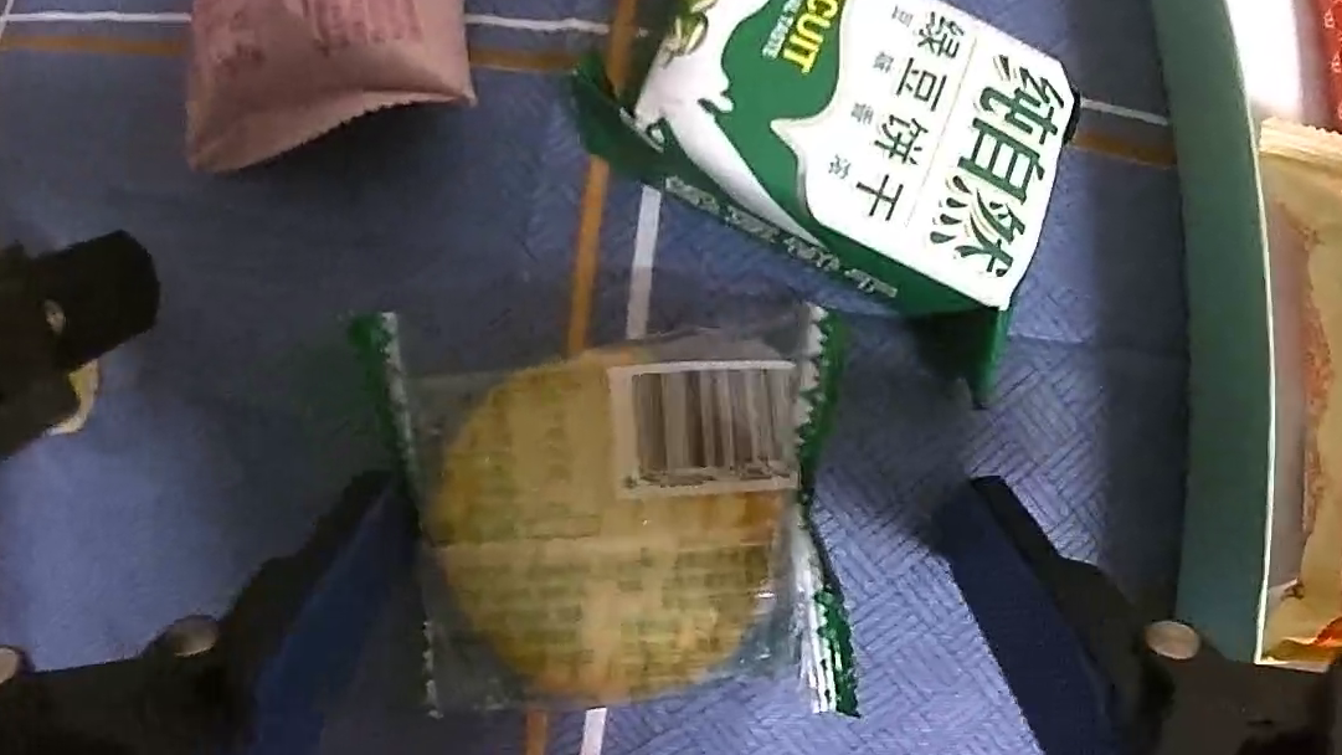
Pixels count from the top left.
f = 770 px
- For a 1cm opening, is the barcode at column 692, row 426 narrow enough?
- no
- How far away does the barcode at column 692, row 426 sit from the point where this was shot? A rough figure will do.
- 0.10m
